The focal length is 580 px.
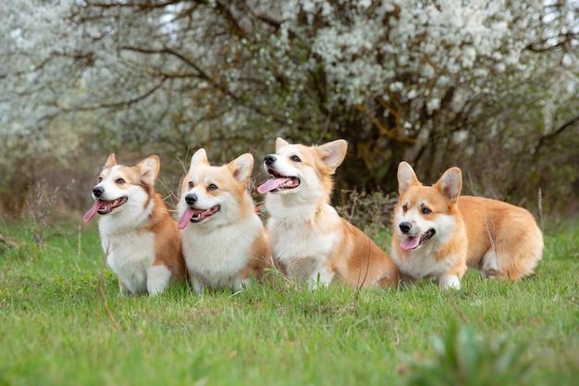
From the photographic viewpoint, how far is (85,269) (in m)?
6.29

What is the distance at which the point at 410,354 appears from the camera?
2982 millimetres

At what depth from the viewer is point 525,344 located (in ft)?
7.36

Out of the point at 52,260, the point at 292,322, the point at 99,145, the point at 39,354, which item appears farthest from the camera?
the point at 99,145

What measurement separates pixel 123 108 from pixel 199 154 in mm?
5883

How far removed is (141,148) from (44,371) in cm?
884

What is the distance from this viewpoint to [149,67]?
34.1 ft

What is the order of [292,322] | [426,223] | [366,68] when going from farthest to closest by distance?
[366,68], [426,223], [292,322]

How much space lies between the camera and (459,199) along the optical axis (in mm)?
5477

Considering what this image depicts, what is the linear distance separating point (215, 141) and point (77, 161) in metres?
4.50

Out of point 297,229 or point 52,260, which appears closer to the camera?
point 297,229

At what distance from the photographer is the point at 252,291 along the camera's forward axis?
14.6 feet

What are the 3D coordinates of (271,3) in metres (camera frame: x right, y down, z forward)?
(-0.31, -3.28, 10.02)

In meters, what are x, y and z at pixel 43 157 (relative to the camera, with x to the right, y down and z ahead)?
(-5.51, -0.79, 12.97)

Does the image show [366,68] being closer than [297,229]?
No

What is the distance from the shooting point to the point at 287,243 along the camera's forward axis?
477 cm

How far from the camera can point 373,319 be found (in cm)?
376

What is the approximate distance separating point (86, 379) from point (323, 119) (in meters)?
7.86

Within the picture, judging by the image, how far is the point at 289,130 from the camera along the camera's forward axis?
10.0 meters

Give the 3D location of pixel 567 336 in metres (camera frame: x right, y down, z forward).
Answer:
(1.45, 0.75, 3.02)

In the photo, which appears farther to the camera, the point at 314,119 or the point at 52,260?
the point at 314,119

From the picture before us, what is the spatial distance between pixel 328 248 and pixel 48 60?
675cm

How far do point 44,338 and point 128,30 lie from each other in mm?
7364
